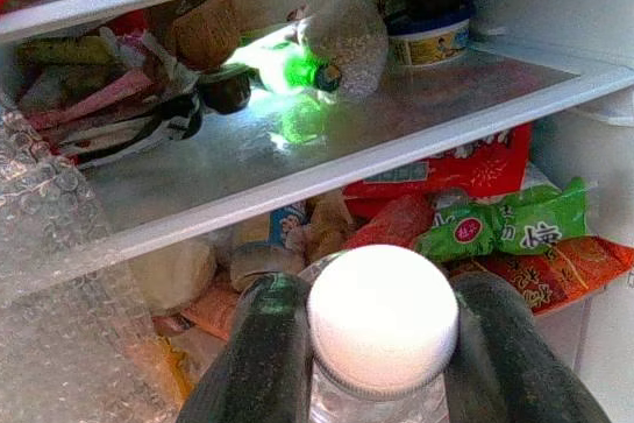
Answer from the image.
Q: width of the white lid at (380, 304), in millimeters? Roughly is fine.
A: 26
